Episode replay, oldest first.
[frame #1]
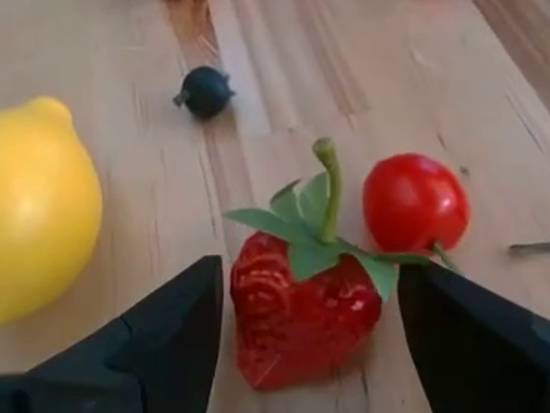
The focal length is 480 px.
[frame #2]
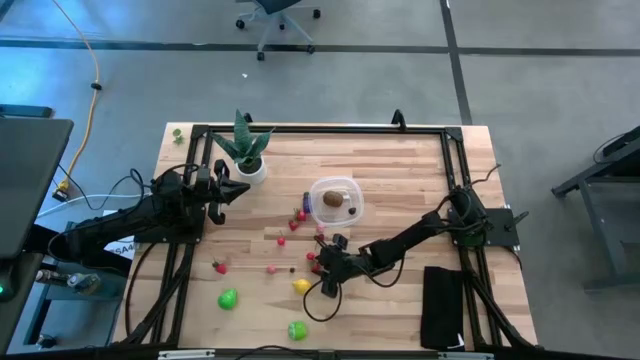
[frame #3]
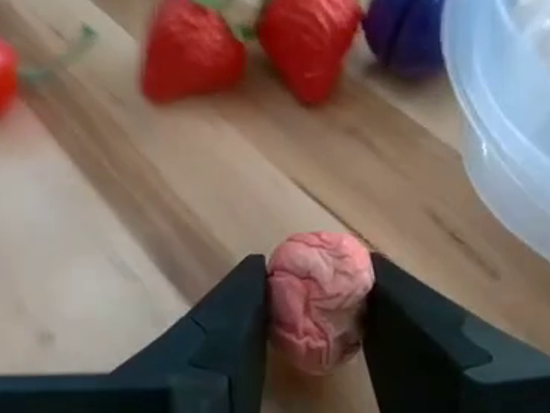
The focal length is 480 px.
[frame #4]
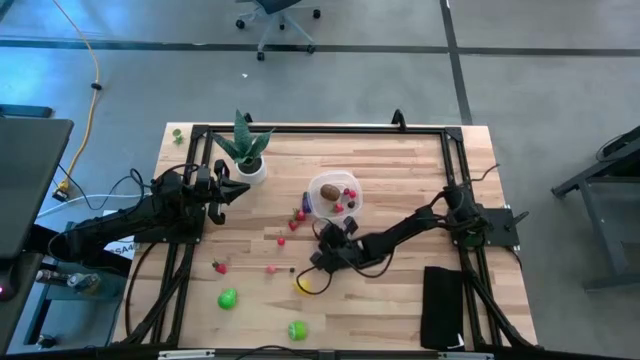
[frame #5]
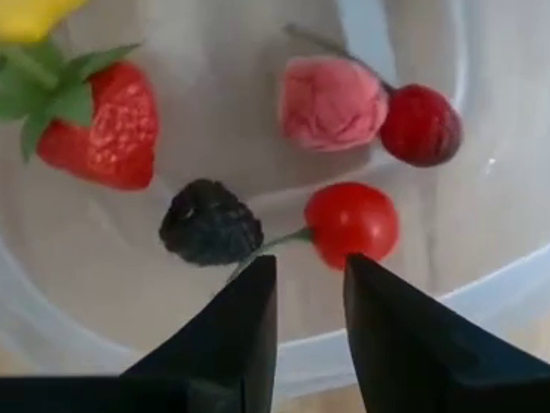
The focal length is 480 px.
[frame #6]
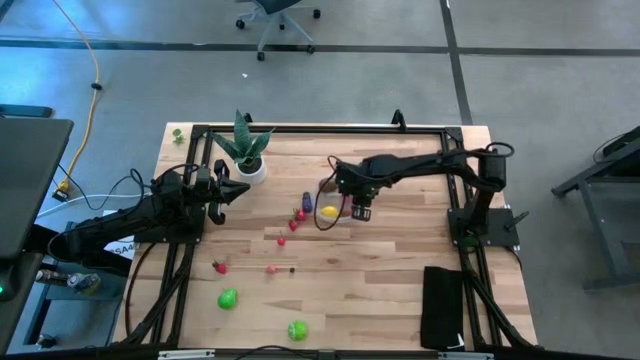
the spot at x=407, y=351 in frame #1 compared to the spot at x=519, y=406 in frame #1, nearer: the spot at x=519, y=406 in frame #1
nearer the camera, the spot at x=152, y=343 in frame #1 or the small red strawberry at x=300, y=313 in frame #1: the spot at x=152, y=343 in frame #1
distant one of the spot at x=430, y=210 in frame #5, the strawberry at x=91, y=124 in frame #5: the spot at x=430, y=210 in frame #5
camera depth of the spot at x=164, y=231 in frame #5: 13.9 cm
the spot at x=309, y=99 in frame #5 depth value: 13.3 cm
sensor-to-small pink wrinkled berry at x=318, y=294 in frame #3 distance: 9.1 cm
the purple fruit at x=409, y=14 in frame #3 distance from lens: 13.9 cm
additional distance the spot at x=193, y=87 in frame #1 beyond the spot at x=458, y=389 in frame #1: 6.4 cm
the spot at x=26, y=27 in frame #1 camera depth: 18.2 cm
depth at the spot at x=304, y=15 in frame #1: 16.8 cm
